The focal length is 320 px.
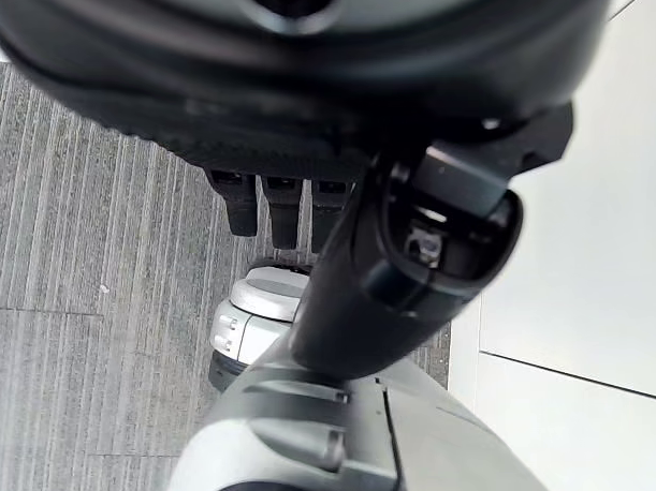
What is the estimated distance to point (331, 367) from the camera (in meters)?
0.081

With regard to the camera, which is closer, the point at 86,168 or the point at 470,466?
the point at 470,466

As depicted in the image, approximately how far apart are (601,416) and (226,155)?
1.521 feet

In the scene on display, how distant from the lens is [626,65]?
1.149ft

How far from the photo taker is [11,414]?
22.13 inches

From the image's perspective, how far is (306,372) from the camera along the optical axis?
86 millimetres

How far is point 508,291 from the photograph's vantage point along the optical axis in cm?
51.8

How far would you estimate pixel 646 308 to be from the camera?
0.994 feet

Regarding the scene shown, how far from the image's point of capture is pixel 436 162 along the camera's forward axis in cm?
5.2

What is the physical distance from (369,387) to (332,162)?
5.7 cm

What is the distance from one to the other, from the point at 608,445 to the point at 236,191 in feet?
1.482

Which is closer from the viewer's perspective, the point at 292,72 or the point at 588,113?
the point at 292,72

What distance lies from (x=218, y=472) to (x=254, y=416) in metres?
0.013

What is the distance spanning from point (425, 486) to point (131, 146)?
0.684 meters

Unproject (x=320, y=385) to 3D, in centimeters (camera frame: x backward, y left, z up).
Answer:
(-8.3, 0.2, -3.6)

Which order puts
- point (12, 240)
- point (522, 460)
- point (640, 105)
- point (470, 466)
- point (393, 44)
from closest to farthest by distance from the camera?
point (393, 44)
point (470, 466)
point (640, 105)
point (522, 460)
point (12, 240)

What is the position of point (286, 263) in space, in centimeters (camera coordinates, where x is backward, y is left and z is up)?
(-61.4, 7.8, -3.4)

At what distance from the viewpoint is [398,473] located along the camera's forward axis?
0.062 metres

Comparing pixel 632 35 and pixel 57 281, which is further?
pixel 57 281

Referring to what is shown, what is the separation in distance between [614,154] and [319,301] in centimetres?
44.4

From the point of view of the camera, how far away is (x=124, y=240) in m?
0.585

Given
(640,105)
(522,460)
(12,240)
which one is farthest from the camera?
(12,240)

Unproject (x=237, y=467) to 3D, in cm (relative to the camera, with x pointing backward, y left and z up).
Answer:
(-6.9, 1.9, -4.8)
